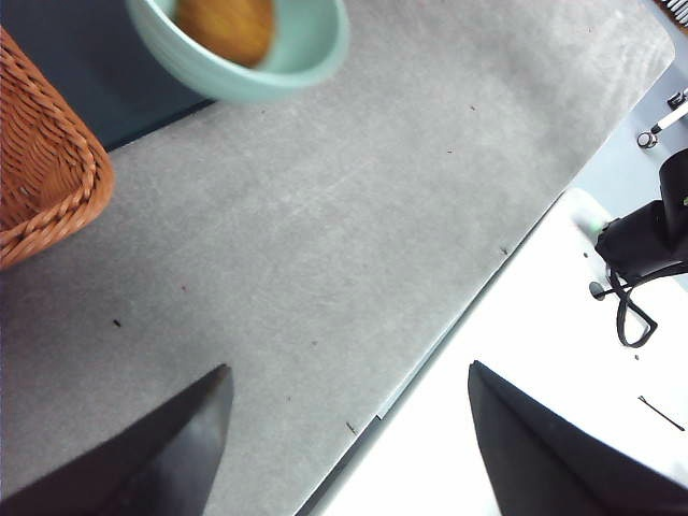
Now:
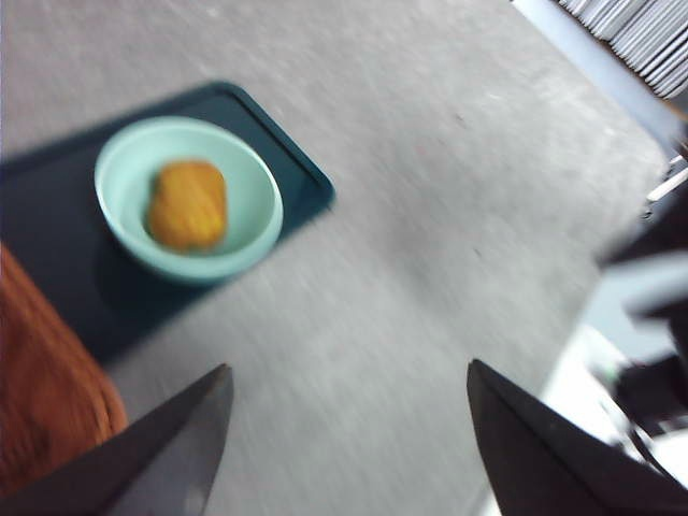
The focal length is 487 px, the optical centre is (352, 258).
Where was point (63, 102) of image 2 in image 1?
out of view
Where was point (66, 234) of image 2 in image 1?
[58, 36]
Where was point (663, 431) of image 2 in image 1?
[644, 279]
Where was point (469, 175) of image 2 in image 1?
[469, 35]
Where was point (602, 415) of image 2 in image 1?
[585, 264]
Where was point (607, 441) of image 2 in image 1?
[588, 286]
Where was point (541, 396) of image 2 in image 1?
[526, 240]
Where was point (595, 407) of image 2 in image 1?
[578, 257]
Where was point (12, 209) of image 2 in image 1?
out of view
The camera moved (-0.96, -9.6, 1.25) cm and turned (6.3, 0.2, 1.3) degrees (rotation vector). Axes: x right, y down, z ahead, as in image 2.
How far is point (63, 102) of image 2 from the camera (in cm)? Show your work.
Same point in image 1: out of view, so can't triangulate
Depth: about 39.8 cm
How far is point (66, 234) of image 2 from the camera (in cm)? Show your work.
Same point in image 1: (58, 36)
Lens distortion: small
Without the rotation = (58, 36) rotated by (-6.3, -0.2, -1.3) degrees = (64, 104)
Disparity in y = 104 - 234 = -130 px
Pixels from centre = 104 - 258 = -154 px
Depth = (focal length * move down - pixels from centre * move ahead) / disparity = (487 * (-9.6) - (-154) * 1.25) / (-130) = (-4675.2 - (-192.5)) / (-130) = -4482.7 / (-130) = 34.5 cm
